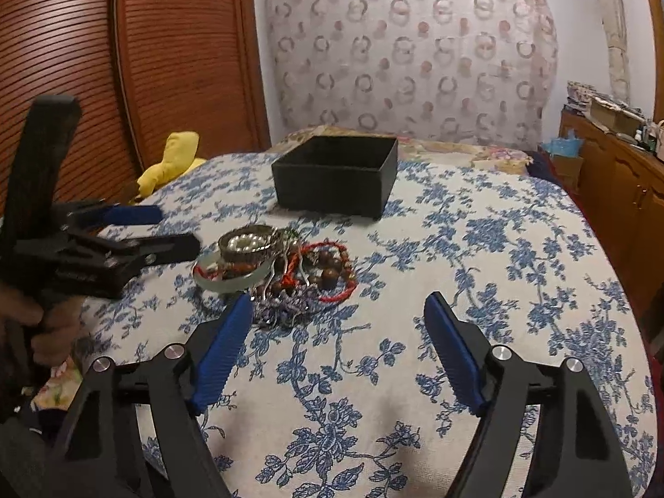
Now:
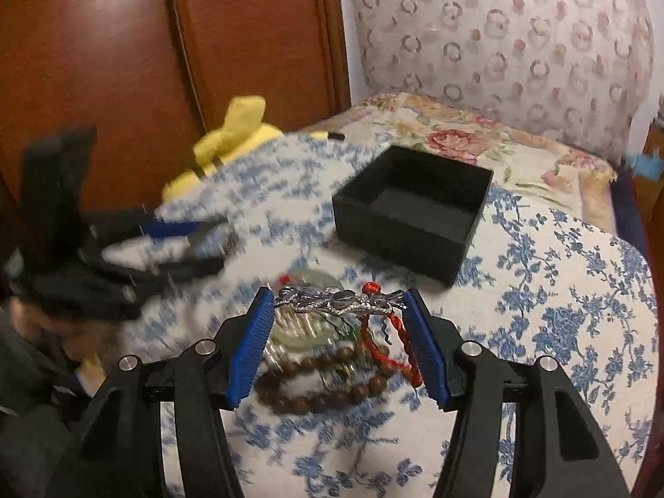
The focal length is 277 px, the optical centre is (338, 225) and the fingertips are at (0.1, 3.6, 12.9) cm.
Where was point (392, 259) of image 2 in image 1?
[328, 210]
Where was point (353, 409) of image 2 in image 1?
[321, 310]
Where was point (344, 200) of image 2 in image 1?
[281, 164]
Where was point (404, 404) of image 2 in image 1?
[365, 297]
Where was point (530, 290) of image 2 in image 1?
[450, 212]
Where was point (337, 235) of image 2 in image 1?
[278, 204]
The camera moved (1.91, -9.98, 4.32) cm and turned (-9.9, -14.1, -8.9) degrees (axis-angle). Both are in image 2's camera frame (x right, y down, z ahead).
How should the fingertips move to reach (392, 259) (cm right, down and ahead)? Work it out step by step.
Match in image 1: (328, 210)
Lens distortion: small
Without the rotation = (328, 210) rotated by (9.9, 14.1, 8.9) degrees = (404, 164)
Parallax in y = 164 − 259 = -95 px
Pixels from centre = 164 − 225 = -61 px
Depth = (focal length × move down − pixels from centre × move ahead) ÷ parallax = (277 × (-9.98) − (-61) × 4.32) ÷ (-95) = (-2764.46 − (-263.52)) ÷ (-95) = -2500.94 ÷ (-95) = 26.3 cm
Right of the camera ≈ 5.3 cm
Down from the camera ≈ 3.2 cm
Offset = (right, down, depth) − fingertips = (5.3, 3.2, 26.3) − (0.1, 3.6, 12.9) = (5.2, -0.4, 13.4) cm
Between the fingers? no
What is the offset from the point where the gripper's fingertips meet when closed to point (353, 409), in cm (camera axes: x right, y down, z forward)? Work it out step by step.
Match in image 1: (321, 310)
Lens distortion: too large to triangulate
Depth by eye ≈ 16.2 cm
Right of the camera ≈ 1.1 cm
Down from the camera ≈ 12.8 cm
Offset = (right, down, depth) − fingertips = (1.1, 12.8, 16.2) − (0.1, 3.6, 12.9) = (1.0, 9.2, 3.3) cm
Between the fingers? no
